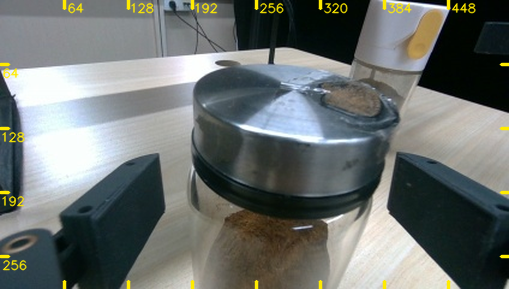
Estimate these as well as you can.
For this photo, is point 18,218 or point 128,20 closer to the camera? Point 18,218.
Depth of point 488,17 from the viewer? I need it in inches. 32.4 in.
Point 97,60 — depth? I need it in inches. 57.9 in.
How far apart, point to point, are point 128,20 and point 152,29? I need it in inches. 5.5 in.
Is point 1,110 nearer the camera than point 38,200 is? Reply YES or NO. NO.
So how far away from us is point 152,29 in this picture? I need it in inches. 61.7 in.
